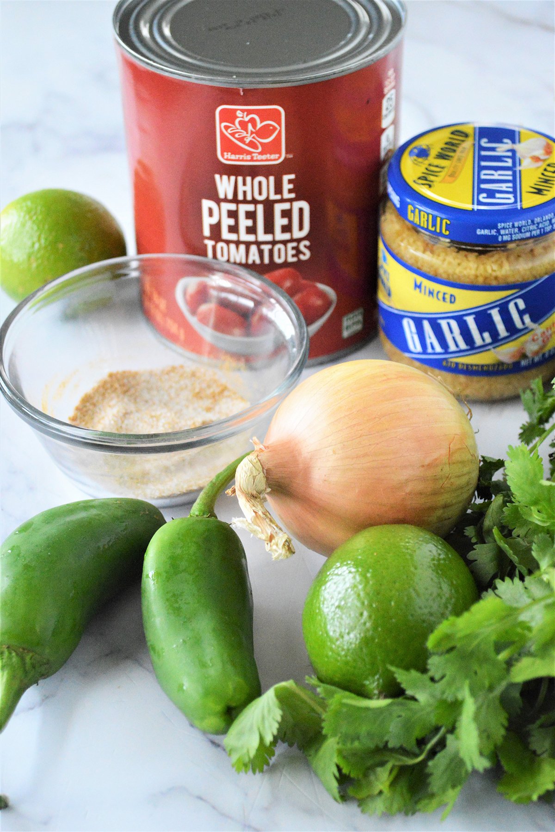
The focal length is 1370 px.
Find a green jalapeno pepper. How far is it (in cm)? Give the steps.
Location: (200, 614)
Edges: (202, 492), (210, 731)
Span in pixels = √((210 - 202)² + (731 - 492)²) = 239 px
Actual span ≈ 7.7 cm
Distance from the camera = focal length · actual span / span in pixels = 1370 · 7.7 / 239 = 44.1 cm
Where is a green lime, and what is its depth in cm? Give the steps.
Location: (381, 607)
Edges: (318, 676), (443, 540)
Span in pixels = √((443 - 318)² + (676 - 540)²) = 185 px
Actual span ≈ 5.7 cm
Distance from the camera = focal length · actual span / span in pixels = 1370 · 5.7 / 185 = 42.2 cm
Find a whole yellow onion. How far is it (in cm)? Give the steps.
Location: (360, 458)
Edges: (238, 497), (469, 424)
Span in pixels = √((469 - 238)² + (497 - 424)²) = 242 px
Actual span ≈ 8.3 cm
Distance from the camera = focal length · actual span / span in pixels = 1370 · 8.3 / 242 = 47.0 cm
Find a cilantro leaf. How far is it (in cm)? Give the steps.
Location: (273, 725)
Edges: (230, 756), (314, 696)
Span in pixels = √((314 - 230)² + (756 - 696)²) = 103 px
Actual span ≈ 3.2 cm
Distance from the camera = focal length · actual span / span in pixels = 1370 · 3.2 / 103 = 42.6 cm
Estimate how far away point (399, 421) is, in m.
0.471
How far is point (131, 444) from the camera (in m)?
0.497
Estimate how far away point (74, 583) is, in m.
0.458
